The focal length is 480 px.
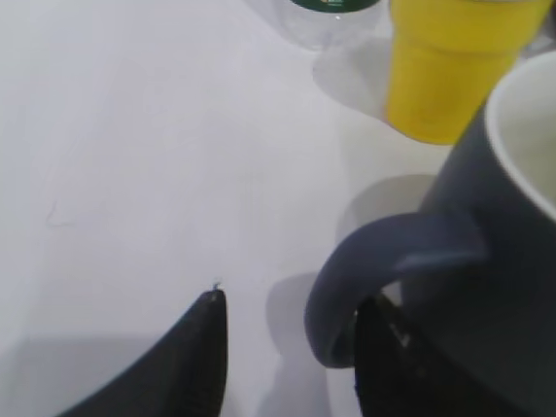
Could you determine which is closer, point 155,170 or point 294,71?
point 155,170

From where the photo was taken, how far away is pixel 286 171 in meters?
0.211

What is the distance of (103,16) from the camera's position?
30.1 cm

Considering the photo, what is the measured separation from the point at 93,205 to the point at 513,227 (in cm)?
16.0

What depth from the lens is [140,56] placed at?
0.890 feet

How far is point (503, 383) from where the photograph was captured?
0.394 feet

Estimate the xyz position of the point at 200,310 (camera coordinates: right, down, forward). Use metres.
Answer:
(-0.017, 0.022, 0.104)

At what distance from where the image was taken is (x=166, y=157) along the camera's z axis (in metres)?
0.217

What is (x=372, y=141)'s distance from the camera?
22.4cm

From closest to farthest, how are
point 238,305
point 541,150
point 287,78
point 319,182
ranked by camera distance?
point 541,150, point 238,305, point 319,182, point 287,78

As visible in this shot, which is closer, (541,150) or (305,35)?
(541,150)

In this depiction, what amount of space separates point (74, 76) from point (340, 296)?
0.214 m

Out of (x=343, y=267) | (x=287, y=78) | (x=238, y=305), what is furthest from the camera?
(x=287, y=78)

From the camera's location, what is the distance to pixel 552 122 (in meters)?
0.139

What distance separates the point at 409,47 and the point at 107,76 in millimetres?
159

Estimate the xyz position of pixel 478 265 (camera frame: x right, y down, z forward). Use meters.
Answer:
(0.044, 0.013, 0.106)

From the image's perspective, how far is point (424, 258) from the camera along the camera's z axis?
3.99 inches

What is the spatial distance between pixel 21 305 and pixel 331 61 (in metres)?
0.194

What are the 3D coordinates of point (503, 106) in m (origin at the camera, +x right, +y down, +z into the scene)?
(0.056, -0.026, 0.120)

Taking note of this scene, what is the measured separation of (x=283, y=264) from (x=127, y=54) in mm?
168

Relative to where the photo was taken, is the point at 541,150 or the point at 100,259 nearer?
the point at 541,150

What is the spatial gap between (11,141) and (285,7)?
161 millimetres

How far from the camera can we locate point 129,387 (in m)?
0.077
